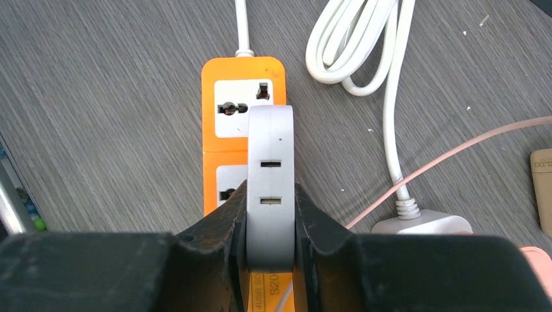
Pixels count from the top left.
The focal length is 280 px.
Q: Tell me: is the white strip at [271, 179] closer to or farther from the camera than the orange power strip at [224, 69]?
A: Closer.
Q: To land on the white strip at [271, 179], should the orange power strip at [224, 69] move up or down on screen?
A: Down.
